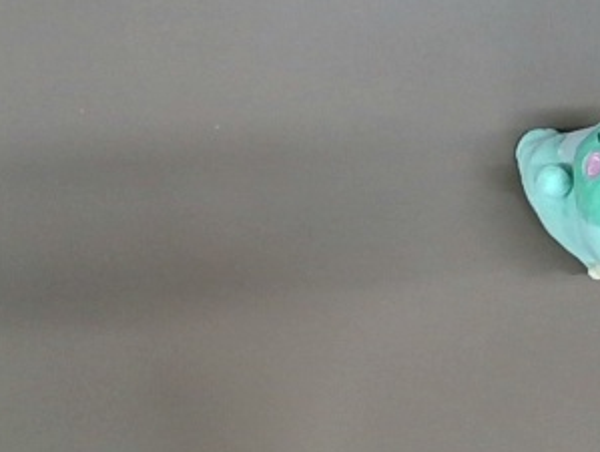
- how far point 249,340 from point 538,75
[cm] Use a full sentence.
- The distance from point 249,340 to point 538,75 is 33 cm.
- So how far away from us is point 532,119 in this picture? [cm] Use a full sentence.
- Along the camera's viewing axis, point 532,119 is 62 cm out.
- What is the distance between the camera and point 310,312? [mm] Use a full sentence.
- In camera coordinates, point 310,312 has a depth of 671 mm.
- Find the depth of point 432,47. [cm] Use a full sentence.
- The distance from the camera to point 432,47 is 61 cm.
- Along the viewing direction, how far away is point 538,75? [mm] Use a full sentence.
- The distance from the camera to point 538,75 is 613 mm.
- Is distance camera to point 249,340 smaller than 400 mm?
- No
